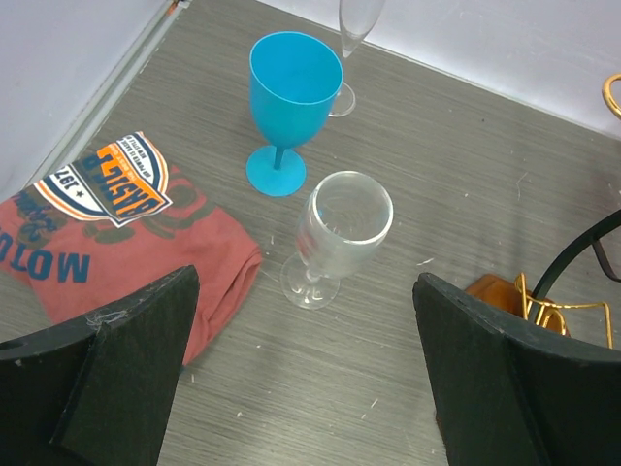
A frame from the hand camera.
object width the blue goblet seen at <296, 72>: 6.9 centimeters.
